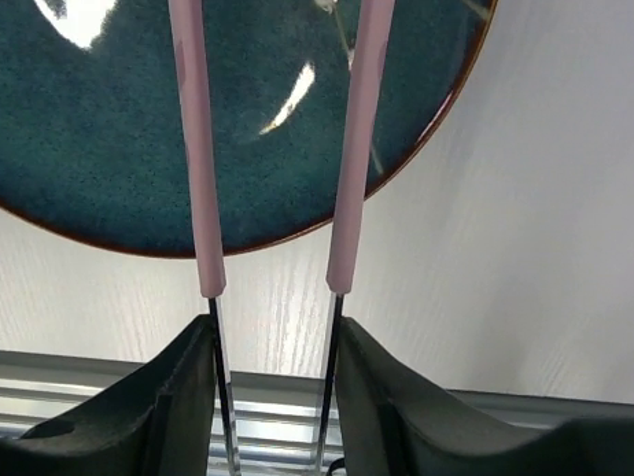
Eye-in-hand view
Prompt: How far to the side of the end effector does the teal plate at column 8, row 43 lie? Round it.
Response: Left 9 cm.

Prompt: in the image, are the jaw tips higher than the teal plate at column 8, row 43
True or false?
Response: False.

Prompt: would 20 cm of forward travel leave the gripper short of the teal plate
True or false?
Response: False.

